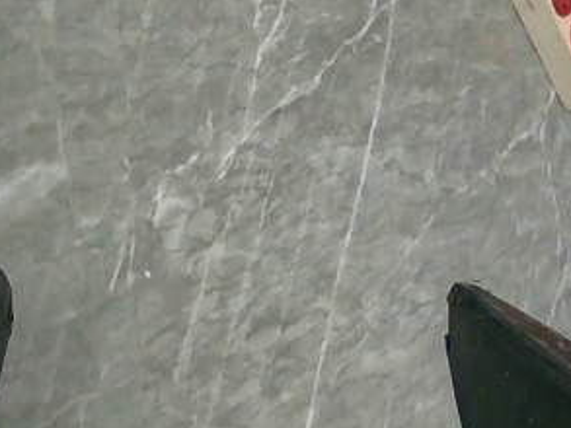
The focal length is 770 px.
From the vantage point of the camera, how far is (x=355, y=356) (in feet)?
1.629

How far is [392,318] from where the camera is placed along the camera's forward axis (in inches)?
20.61

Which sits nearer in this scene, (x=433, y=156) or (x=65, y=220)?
(x=65, y=220)

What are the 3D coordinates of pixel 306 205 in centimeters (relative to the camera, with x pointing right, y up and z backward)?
(1.3, 0.5, -46.4)

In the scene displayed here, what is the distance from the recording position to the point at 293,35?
454 millimetres

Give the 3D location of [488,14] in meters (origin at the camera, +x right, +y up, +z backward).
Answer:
(0.158, 0.157, -0.602)

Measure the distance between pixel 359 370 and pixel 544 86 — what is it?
1.056 ft

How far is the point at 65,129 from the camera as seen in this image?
35.1cm

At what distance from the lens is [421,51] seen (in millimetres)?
543

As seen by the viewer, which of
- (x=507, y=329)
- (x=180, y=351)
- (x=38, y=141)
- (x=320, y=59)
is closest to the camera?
(x=507, y=329)

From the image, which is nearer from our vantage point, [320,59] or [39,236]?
[39,236]

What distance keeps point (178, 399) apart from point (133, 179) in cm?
11.8

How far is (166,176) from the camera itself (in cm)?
39.2

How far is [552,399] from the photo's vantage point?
9.9 centimetres

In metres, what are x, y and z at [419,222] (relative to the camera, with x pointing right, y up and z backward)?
(0.094, -0.006, -0.544)

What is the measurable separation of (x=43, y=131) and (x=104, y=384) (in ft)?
0.410

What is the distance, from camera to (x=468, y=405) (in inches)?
5.37

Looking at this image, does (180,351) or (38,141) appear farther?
(180,351)

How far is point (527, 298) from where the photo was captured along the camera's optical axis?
0.648 metres

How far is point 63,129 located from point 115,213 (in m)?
0.048

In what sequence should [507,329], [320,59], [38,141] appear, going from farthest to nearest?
[320,59], [38,141], [507,329]

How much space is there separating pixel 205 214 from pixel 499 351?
301mm

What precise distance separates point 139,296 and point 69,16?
140 mm
